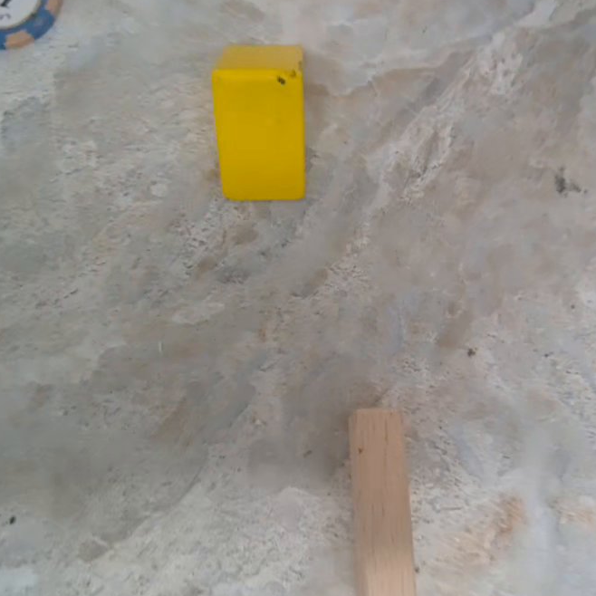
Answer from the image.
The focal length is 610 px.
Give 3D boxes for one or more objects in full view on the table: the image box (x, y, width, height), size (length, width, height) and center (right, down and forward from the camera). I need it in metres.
1. yellow block: [212, 46, 93, 154], [0.047, 0.030, 0.029], [-0.013, -0.058, 0.213] m

